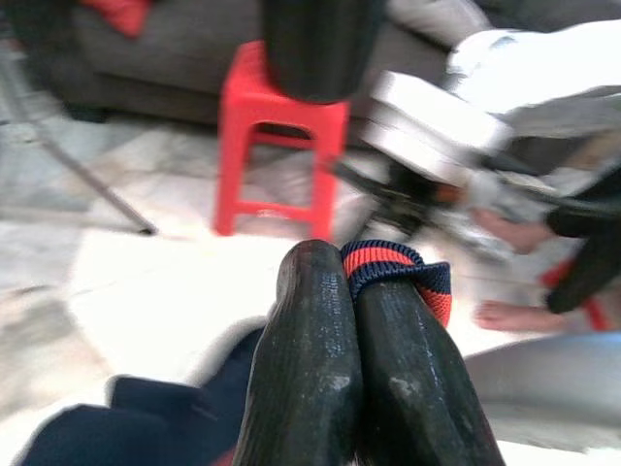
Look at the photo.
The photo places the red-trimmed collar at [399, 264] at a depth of 76 millimeters.
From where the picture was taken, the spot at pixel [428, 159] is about 204 millimeters away.
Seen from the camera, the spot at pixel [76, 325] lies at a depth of 867 millimeters.
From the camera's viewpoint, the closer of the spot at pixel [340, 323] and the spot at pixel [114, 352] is the spot at pixel [340, 323].
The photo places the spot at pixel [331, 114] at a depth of 880 millimeters.
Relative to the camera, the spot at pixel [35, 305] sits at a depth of 877 millimeters.
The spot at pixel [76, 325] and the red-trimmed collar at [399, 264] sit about 983 millimeters from each other.
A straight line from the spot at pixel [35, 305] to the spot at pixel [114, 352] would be 221 millimeters long.
